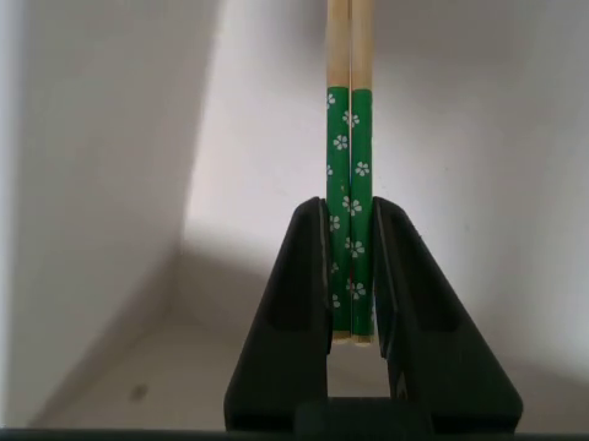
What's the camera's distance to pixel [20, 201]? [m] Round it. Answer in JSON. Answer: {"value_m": 0.17}
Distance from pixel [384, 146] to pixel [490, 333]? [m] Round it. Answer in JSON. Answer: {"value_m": 0.15}
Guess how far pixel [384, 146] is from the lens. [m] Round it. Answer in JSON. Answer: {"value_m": 0.25}
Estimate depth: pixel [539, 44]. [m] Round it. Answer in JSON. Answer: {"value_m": 0.21}
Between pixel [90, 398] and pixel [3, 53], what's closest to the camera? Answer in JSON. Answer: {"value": "pixel [3, 53]"}
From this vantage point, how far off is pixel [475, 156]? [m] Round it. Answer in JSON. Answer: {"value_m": 0.24}
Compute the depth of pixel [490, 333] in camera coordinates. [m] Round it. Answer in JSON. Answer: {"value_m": 0.27}
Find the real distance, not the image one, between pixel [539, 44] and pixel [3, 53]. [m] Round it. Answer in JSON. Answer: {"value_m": 0.25}
